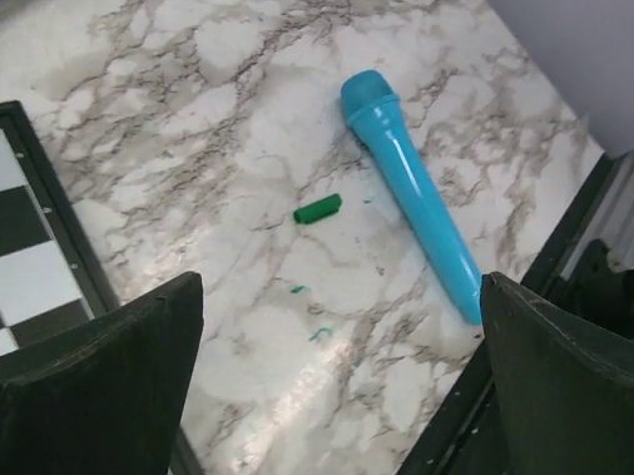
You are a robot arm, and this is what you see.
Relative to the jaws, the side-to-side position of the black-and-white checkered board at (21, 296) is 170 millimeters to the left.
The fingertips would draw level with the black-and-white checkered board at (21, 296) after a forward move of 50 millimeters.
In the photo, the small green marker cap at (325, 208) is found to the left of the gripper.
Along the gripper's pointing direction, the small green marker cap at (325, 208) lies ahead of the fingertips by 174 millimeters.
